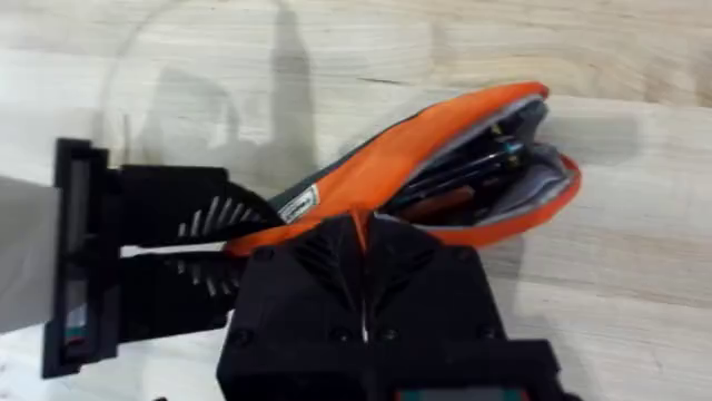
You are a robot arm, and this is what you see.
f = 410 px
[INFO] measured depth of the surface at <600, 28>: 28 cm
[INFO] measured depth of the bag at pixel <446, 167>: 24 cm
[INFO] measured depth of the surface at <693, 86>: 28 cm
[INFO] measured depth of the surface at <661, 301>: 29 cm
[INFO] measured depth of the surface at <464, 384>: 10 cm
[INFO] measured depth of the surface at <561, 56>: 29 cm
